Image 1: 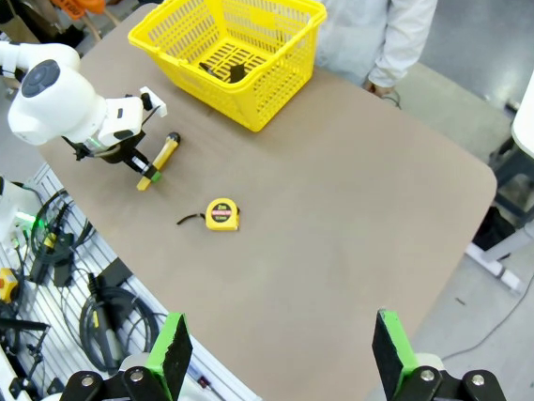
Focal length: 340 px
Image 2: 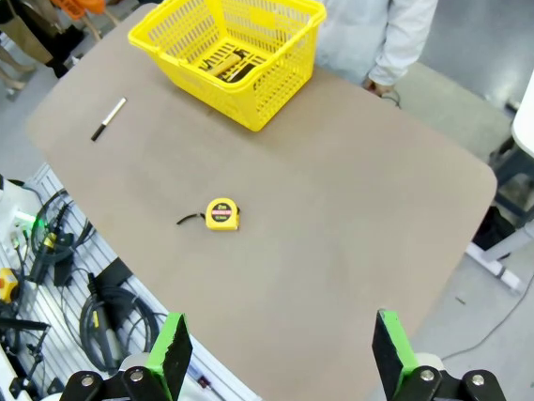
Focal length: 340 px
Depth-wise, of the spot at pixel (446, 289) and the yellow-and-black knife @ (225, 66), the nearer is the yellow-and-black knife @ (225, 66).
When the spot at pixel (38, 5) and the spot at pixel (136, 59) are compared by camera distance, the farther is the spot at pixel (38, 5).
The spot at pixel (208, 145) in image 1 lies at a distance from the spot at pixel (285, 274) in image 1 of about 313 millimetres.
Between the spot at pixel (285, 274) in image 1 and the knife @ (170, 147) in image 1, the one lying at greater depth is the knife @ (170, 147) in image 1.
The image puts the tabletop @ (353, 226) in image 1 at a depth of 582 millimetres.
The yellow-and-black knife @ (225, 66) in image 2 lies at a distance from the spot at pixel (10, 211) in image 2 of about 745 millimetres.
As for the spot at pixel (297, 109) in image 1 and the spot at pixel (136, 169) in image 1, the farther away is the spot at pixel (297, 109) in image 1.
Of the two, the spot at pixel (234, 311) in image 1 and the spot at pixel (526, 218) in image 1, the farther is the spot at pixel (526, 218) in image 1.
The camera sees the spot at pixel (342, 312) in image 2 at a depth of 531 millimetres.
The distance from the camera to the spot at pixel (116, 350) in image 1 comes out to 671 millimetres.
